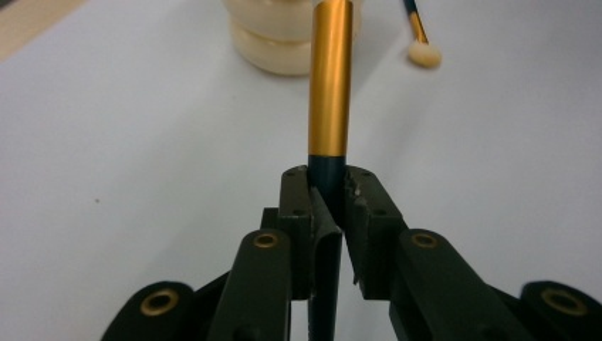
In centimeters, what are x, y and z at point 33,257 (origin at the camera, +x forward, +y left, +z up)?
(18.9, 16.5, -5.5)

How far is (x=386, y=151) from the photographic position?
0.213 m

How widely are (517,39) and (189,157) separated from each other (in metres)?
0.278

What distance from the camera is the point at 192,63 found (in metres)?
0.252

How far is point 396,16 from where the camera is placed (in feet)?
0.878

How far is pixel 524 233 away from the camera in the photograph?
0.186 m

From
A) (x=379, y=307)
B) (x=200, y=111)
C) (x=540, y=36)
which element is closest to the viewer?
(x=379, y=307)

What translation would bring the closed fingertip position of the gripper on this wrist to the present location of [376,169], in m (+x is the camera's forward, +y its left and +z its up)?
(0.095, -0.041, 0.007)

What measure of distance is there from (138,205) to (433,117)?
0.702 feet

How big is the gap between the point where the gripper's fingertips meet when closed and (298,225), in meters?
0.045

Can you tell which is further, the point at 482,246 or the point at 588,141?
the point at 588,141

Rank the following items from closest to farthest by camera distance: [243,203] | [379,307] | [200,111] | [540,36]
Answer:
[379,307] → [243,203] → [200,111] → [540,36]

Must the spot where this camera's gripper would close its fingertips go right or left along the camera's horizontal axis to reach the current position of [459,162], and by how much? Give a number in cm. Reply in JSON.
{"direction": "right", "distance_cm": 9.7}

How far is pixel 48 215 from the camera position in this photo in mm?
201

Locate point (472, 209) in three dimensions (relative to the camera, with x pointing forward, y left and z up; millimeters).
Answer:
(193, -109, -25)

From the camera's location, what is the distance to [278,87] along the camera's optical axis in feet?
0.784

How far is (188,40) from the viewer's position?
264mm

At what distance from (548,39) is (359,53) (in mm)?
157

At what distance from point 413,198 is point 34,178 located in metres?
0.259

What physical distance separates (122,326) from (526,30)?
333 mm

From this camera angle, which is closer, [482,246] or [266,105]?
[482,246]

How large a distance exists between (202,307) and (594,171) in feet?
0.844

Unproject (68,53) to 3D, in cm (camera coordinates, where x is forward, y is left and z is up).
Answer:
(26.2, 19.9, 10.0)

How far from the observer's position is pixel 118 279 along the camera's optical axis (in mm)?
182

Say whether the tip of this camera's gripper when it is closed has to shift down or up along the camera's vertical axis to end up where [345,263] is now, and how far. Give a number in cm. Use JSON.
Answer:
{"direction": "down", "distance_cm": 4.9}

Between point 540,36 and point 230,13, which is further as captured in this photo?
point 540,36

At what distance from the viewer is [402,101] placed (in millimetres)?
230
